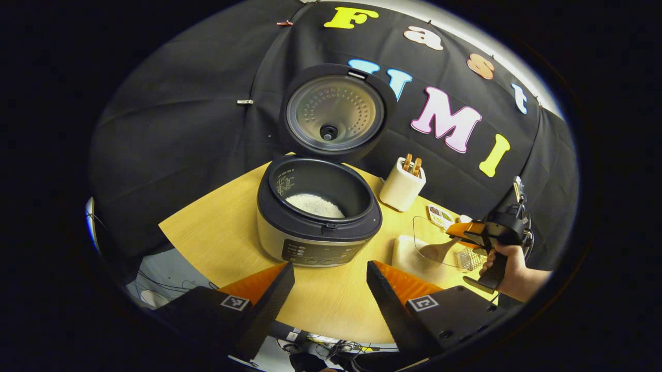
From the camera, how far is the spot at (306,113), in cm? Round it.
It's 31cm away.

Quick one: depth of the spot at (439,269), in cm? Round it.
Estimated at 34cm.

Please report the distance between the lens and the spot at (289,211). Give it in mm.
It's 237mm away.

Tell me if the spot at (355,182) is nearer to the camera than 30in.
Yes.

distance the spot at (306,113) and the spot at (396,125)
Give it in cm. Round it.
About 58cm, straight-line.

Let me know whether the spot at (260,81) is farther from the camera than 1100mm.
No.

